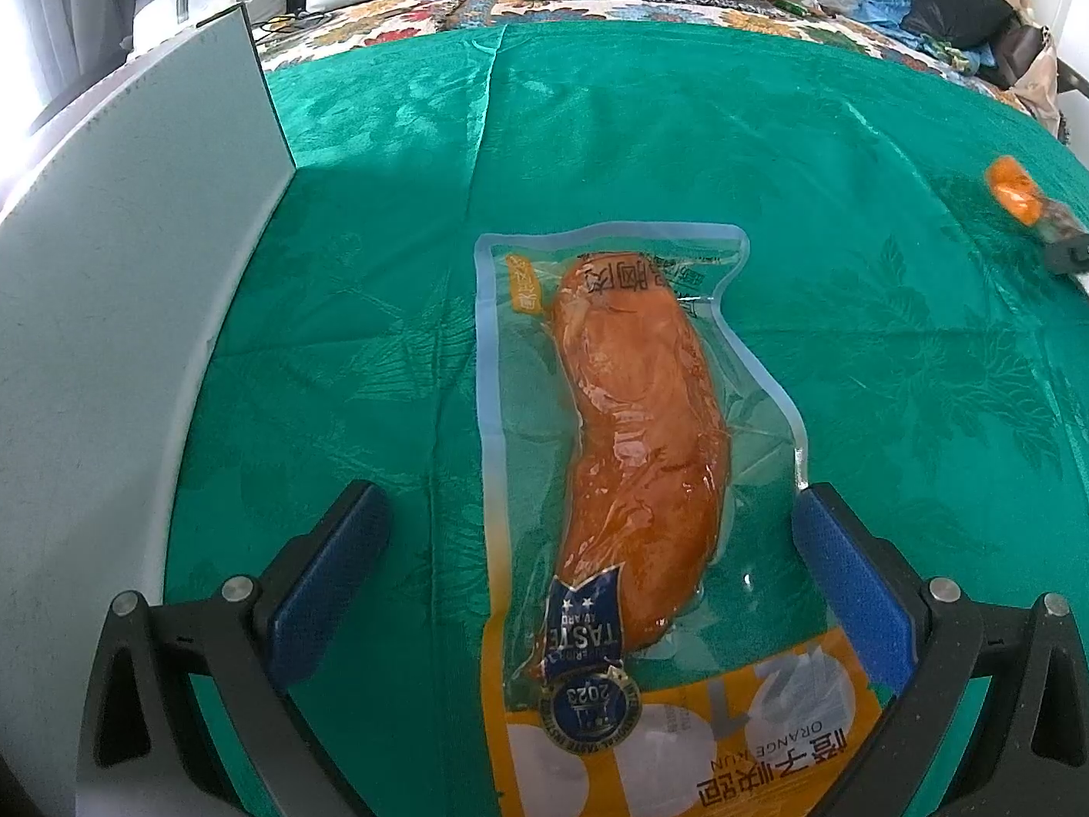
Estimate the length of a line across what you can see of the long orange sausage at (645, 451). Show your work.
Actual span: about 3.7 cm
Edges: (575, 453), (729, 449)
Span in pixels = sqrt((729 - 575)^2 + (453 - 449)^2) = 154 px
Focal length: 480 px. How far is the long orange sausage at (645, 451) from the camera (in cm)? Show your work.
Distance = focal length * actual span / span in pixels = 480 * 3.7 / 154 = 11.5 cm
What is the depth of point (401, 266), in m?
0.160
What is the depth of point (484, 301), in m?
0.150
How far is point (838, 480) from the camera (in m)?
0.113
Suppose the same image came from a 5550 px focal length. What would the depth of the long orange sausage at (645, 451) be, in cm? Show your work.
Distance = focal length * actual span / span in pixels = 5550 * 3.7 / 154 = 133.3 cm
